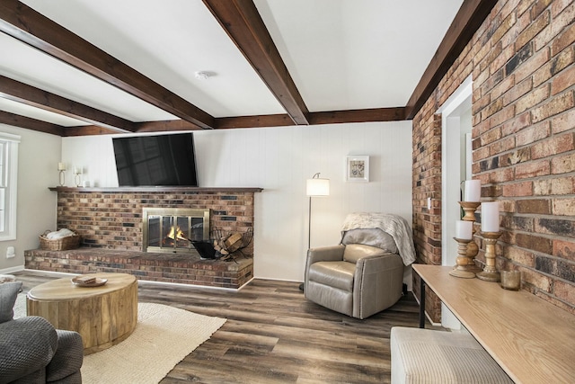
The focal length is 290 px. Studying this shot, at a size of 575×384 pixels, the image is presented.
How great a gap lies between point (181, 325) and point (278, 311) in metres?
0.96

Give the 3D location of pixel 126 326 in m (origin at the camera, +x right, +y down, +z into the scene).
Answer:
(-1.33, 1.11, 2.43)

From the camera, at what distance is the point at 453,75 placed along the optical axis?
226 centimetres

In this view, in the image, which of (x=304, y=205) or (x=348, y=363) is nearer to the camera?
(x=348, y=363)

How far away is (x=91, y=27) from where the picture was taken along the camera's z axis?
2.02m

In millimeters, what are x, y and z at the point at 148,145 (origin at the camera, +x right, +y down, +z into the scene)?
(-2132, -718, 4516)

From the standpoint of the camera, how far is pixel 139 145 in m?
4.56

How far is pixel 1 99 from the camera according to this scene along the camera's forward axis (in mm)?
3625

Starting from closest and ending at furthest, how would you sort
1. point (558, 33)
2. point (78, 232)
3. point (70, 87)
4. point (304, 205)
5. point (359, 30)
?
point (558, 33)
point (359, 30)
point (70, 87)
point (304, 205)
point (78, 232)

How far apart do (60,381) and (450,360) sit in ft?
5.64

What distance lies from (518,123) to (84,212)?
19.0 feet

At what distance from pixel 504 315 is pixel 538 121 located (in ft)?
2.56

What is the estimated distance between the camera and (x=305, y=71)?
2744 millimetres

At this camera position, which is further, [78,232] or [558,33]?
[78,232]

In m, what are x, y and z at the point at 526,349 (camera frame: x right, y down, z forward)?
(0.68, 0.45, 0.83)

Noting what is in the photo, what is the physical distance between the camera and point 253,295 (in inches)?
140

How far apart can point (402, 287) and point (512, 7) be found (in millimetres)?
2998

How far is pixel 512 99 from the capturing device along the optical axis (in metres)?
1.38

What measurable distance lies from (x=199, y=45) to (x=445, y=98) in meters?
2.03

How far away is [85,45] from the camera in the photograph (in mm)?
2209

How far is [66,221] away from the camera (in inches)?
198

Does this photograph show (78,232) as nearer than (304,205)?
No

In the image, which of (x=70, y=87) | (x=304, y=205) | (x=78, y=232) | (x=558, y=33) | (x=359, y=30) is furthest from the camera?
(x=78, y=232)
